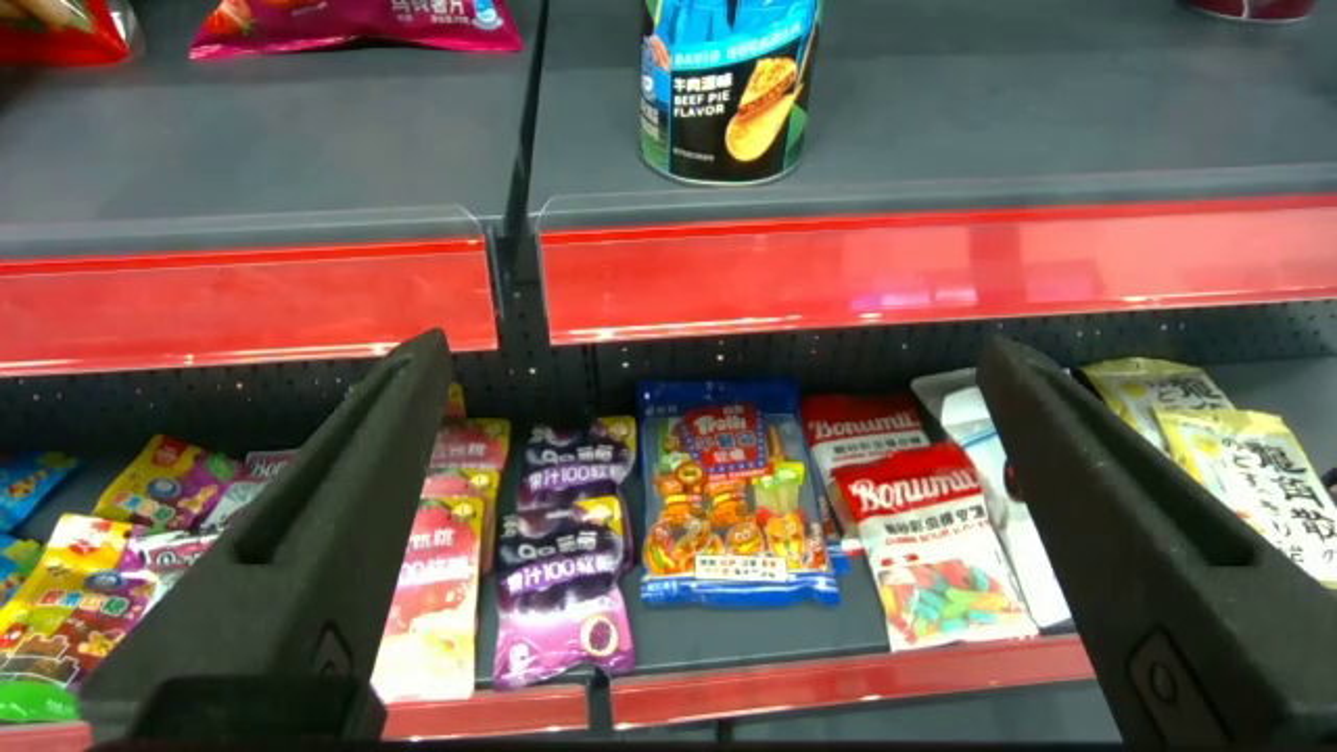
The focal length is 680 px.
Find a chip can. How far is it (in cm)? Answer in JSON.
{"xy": [725, 49], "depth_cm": 22.0}
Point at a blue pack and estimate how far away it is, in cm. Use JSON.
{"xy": [736, 544], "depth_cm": 57.7}
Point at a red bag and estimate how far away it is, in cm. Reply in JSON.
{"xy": [57, 32], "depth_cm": 35.0}
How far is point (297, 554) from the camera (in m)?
0.08
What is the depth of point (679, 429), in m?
0.65
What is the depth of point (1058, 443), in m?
0.10
